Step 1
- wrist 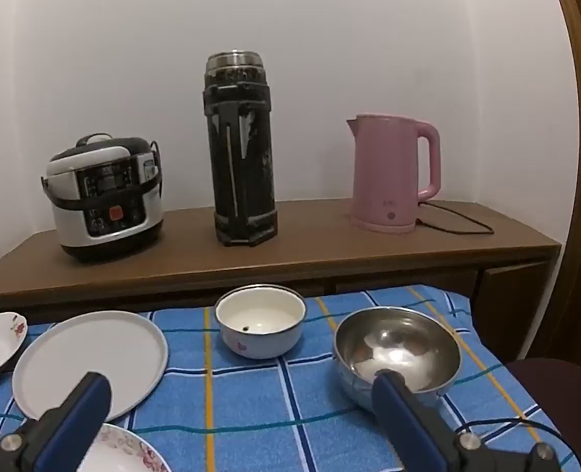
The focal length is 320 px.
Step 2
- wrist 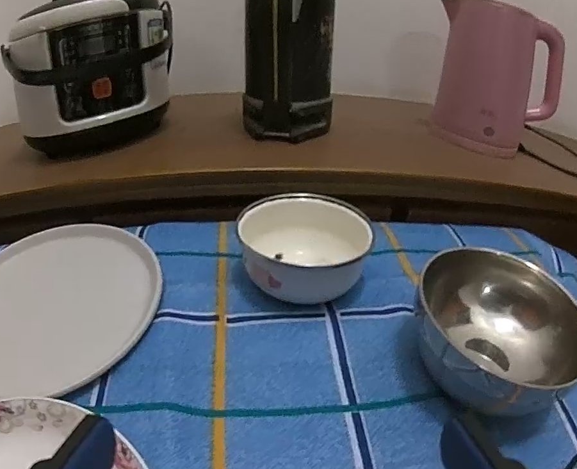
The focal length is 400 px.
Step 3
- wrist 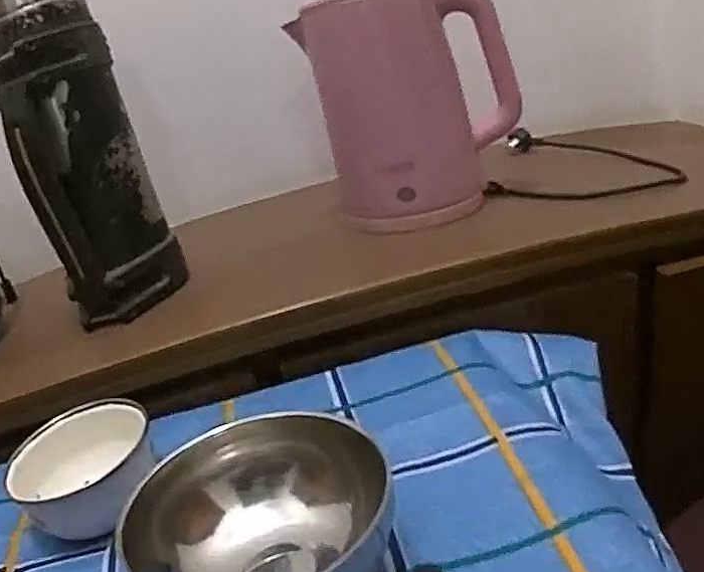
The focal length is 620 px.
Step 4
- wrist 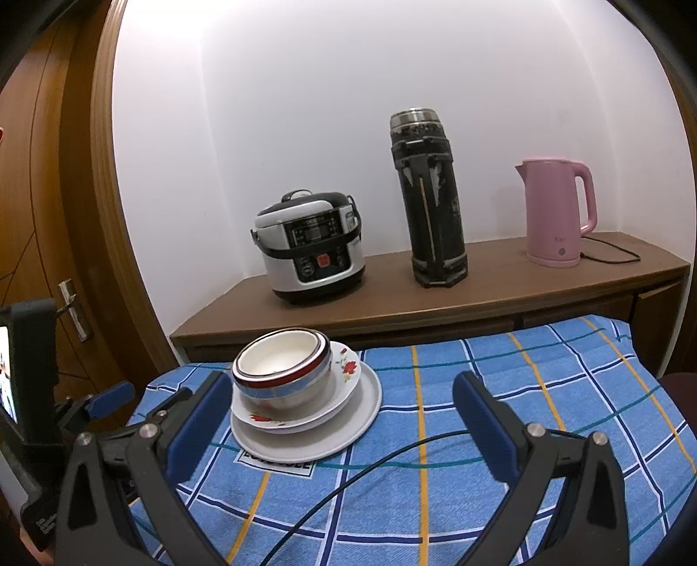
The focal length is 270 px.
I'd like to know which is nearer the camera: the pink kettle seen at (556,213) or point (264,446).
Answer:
point (264,446)
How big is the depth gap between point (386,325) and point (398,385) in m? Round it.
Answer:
0.10 m
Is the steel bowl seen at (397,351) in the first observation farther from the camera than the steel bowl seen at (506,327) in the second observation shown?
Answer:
yes
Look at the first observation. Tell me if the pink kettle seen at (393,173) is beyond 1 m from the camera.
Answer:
no
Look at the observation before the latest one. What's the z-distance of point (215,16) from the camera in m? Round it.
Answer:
0.74 m
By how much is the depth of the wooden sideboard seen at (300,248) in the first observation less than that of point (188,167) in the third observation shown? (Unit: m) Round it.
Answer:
0.28 m
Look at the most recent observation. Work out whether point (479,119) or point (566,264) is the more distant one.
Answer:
point (479,119)
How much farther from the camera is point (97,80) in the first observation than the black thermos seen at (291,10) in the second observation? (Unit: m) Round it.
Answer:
0.25 m
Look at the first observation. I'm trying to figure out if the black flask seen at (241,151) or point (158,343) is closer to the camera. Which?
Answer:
point (158,343)
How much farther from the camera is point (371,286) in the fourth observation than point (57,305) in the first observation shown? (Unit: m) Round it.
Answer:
0.16 m
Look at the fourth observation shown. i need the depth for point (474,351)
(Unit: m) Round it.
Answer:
0.34 m
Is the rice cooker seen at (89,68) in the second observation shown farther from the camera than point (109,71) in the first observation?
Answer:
no
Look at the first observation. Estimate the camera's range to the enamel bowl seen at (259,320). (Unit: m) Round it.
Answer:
0.39 m
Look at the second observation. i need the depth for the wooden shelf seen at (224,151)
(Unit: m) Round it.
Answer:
0.43 m
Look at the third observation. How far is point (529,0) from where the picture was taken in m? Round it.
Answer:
0.80 m
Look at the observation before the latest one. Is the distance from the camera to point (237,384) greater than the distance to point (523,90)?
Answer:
no
